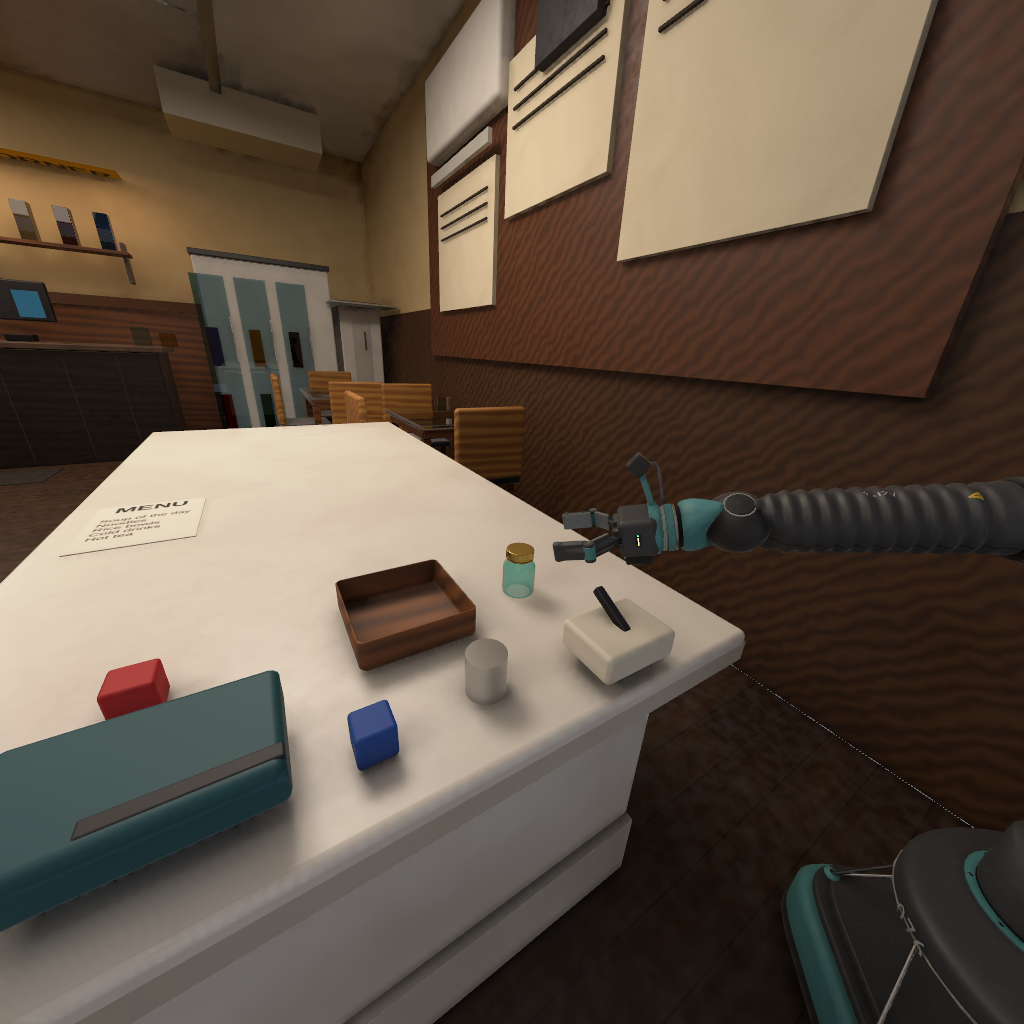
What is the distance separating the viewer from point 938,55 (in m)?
0.918

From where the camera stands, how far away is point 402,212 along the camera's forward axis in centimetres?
393.5

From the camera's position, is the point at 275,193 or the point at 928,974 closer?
the point at 928,974

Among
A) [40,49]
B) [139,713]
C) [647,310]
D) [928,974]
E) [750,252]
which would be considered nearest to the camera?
[139,713]

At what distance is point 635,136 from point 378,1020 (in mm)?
2572

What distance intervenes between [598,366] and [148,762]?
2.020m

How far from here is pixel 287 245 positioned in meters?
4.719

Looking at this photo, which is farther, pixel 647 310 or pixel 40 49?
pixel 40 49

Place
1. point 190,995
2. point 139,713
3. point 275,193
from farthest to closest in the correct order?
point 275,193 → point 190,995 → point 139,713

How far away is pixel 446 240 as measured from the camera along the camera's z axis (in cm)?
308.0

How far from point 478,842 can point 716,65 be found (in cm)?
219.8

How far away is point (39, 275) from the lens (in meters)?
3.842

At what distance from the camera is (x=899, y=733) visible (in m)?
1.211

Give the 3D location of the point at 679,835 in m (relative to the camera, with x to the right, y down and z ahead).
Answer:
(0.442, 0.853, 1.051)

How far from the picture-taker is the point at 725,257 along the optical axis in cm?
138.4

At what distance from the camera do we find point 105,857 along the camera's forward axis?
29.7cm

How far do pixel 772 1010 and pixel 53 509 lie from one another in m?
4.313

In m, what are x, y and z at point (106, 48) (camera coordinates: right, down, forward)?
(-3.146, -3.596, 3.093)

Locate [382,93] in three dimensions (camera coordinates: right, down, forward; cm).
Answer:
(-113.0, -365.1, 347.7)

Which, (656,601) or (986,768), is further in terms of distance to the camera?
(986,768)

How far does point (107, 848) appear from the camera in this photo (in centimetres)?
29.6

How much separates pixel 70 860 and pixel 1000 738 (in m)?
1.781

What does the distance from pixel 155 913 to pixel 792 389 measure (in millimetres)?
1717
